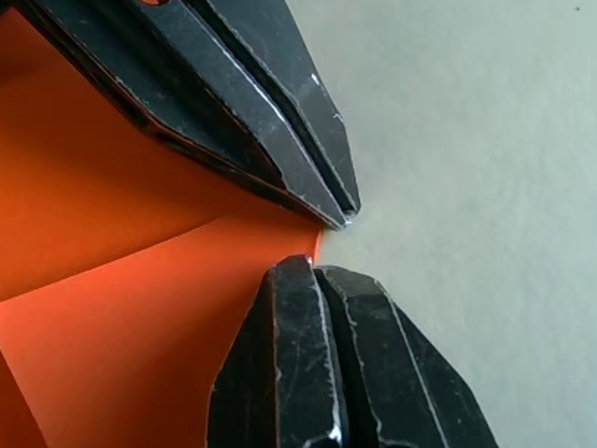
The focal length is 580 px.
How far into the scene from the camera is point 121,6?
9.0 centimetres

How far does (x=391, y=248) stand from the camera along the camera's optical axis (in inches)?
4.38

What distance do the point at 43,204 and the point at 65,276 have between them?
0.02 m

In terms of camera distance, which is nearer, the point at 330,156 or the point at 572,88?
the point at 330,156

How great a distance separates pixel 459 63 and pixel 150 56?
0.248 feet

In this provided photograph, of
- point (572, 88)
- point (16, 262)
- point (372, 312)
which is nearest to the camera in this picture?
point (372, 312)

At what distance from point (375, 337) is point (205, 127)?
0.05 m

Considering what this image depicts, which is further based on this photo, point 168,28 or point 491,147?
point 491,147

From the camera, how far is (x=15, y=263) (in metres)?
0.10

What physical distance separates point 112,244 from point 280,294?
1.51 inches

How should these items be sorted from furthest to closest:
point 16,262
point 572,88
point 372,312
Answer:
point 572,88 → point 16,262 → point 372,312

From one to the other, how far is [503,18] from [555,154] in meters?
0.04

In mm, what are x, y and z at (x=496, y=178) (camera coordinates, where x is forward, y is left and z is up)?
(119, -40, 9)

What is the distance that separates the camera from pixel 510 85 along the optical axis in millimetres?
131

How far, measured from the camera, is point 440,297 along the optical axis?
106 millimetres

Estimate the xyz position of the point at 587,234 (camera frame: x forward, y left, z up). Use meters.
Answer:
(0.114, -0.056, -0.002)

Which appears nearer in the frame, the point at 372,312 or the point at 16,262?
the point at 372,312

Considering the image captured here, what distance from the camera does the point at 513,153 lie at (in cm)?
12.2

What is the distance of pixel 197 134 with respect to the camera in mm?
95

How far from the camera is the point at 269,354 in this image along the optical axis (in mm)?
69

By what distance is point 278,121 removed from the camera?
0.320 ft

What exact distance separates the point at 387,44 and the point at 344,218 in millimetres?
49

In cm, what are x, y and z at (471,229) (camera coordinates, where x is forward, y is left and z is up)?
(11.3, -3.3, -0.1)
